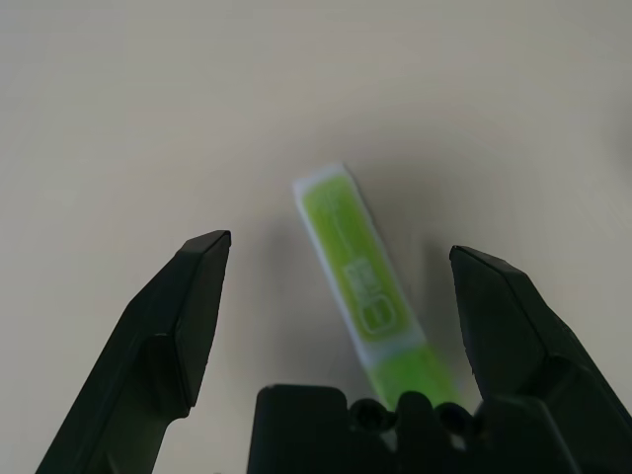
Q: Distance of pixel <499, 118> from the lens?
A: Roughly 15.1 cm
Q: Tell me the distance between pixel <336, 120> and pixel <311, 354>.
A: Roughly 9.7 cm
Q: How far away does pixel <67, 384> sit from the point where this was shot?
A: Roughly 16.9 cm
